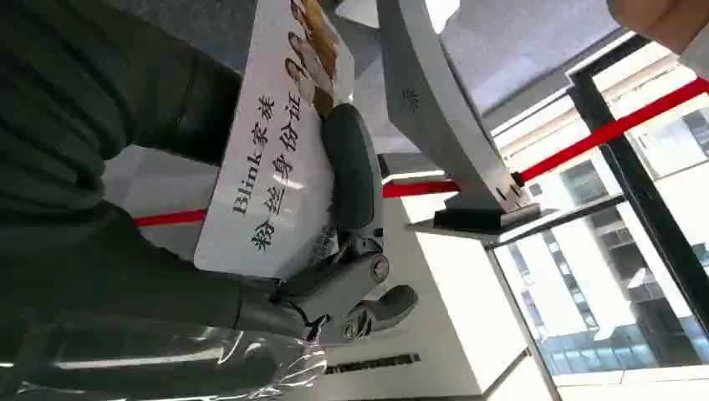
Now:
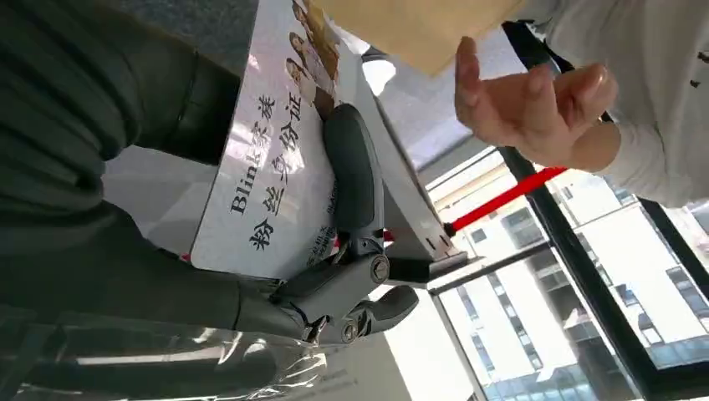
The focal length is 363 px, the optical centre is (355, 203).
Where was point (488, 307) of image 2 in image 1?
[540, 264]
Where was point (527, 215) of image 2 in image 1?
[592, 168]
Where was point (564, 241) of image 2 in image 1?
[639, 195]
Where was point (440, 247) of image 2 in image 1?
[510, 198]
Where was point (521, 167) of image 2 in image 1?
[596, 113]
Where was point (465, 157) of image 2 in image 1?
[527, 104]
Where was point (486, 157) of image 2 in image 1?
[551, 103]
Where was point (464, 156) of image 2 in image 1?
[526, 103]
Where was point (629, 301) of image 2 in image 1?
[704, 262]
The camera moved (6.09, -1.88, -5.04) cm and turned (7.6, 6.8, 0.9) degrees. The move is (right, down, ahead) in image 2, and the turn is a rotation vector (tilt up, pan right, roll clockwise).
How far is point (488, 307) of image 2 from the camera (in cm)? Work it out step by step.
Same point in image 1: (540, 264)
Lens distortion: small
With the camera's turn undone = (540, 264) rotated by (-7.6, -6.8, -0.9) degrees = (494, 308)
Disparity in x = 494 − 488 = 6 px, too small to triangulate
Depth ≈ 369.2 cm
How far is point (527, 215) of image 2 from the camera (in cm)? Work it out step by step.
Same point in image 1: (592, 168)
Lens distortion: small
With the camera's turn undone = (592, 168) rotated by (-7.6, -6.8, -0.9) degrees = (534, 214)
Disparity in x = 534 − 527 = 7 px, too small to triangulate
Depth ≈ 358.0 cm
